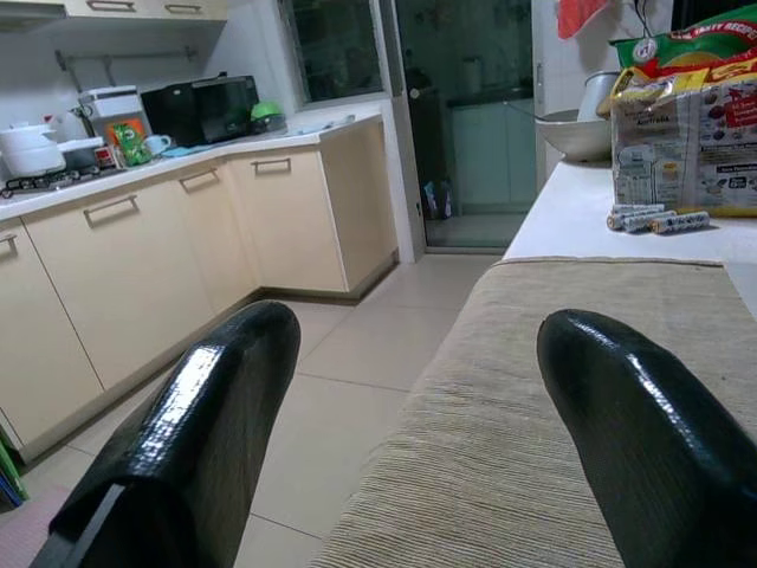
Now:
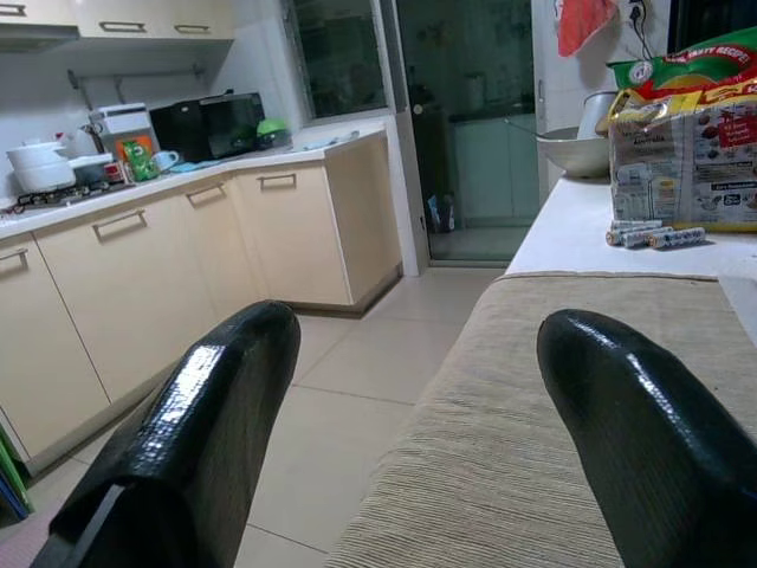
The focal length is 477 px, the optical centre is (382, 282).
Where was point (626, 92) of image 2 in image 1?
[629, 70]
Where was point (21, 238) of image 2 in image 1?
[10, 223]
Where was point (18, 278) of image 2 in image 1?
[8, 265]
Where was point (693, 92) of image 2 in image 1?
[699, 70]
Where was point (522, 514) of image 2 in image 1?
[519, 512]
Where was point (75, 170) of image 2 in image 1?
[64, 155]
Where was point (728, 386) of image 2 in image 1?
[735, 376]
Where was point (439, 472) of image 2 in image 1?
[431, 467]
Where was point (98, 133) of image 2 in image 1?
[88, 116]
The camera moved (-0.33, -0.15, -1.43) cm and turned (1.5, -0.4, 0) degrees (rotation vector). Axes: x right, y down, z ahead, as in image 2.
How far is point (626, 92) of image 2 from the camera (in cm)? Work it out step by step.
In image 1: (629, 70)
Lens distortion: small
With the camera's turn undone = (629, 70) rotated by (-1.5, 0.4, 0) degrees = (630, 84)
Parallax in y = 84 - 92 = -8 px, too small to triangulate
Depth by eye ≈ 46.8 cm
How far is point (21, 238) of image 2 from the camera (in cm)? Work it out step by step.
In image 1: (10, 223)
Lens distortion: small
With the camera's turn undone = (10, 223) rotated by (-1.5, 0.4, 0) degrees = (16, 236)
Parallax in x = 16 - 21 = -5 px, too small to triangulate
Depth by eye ≈ 114.0 cm
